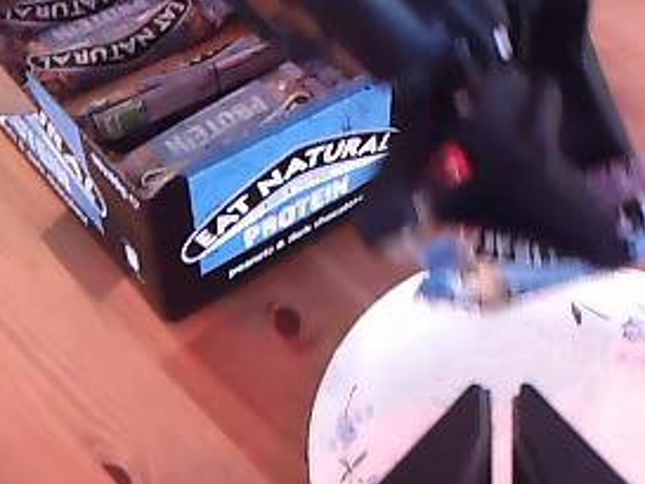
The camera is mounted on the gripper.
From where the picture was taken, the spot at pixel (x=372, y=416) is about 45 centimeters away.
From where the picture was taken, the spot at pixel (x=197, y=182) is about 44 centimeters away.
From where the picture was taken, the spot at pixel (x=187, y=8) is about 61 centimeters away.
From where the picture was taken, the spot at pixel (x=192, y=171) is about 43 centimeters away.
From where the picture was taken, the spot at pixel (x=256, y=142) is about 45 centimeters away.
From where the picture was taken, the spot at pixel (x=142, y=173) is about 50 centimeters away.
